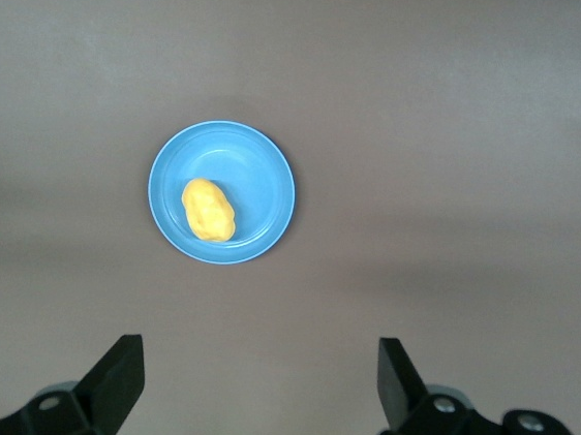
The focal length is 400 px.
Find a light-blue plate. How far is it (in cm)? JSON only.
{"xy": [222, 152], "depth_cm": 55.3}
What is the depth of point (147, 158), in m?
0.556
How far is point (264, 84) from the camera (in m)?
0.539
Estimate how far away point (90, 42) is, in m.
0.528
